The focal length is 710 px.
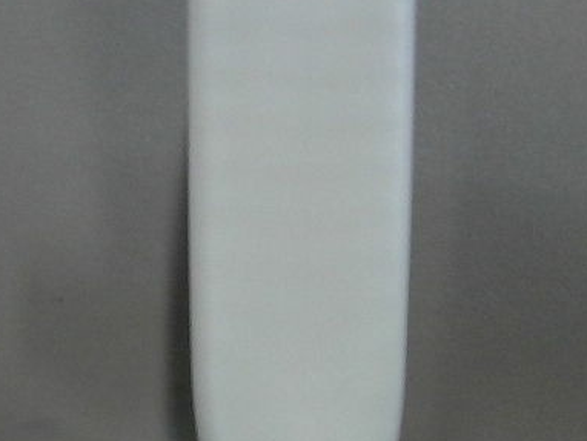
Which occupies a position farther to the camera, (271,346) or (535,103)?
(535,103)

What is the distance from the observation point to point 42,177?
0.769ft

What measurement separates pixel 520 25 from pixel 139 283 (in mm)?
149

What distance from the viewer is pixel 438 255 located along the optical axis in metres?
0.24

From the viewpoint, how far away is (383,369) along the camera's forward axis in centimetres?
11.5

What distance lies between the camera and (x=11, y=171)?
0.768 feet

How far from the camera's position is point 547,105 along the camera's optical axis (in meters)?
0.24

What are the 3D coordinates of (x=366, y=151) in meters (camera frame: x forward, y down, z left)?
(0.115, -0.011, -0.011)

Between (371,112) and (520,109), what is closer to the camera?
(371,112)

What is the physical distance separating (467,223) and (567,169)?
36 mm

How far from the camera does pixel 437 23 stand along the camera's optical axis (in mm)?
241

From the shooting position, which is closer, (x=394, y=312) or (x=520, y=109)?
(x=394, y=312)

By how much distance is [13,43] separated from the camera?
237 millimetres

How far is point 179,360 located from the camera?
231mm

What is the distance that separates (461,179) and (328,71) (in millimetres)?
133

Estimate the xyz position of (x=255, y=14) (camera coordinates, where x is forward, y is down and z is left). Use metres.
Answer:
(0.114, -0.032, 0.006)

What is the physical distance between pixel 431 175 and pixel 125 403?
12.6 cm

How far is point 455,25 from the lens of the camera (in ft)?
0.79

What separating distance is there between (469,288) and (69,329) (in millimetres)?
133

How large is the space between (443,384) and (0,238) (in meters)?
0.15

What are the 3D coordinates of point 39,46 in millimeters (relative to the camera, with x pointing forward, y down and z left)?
(237, -58, 85)
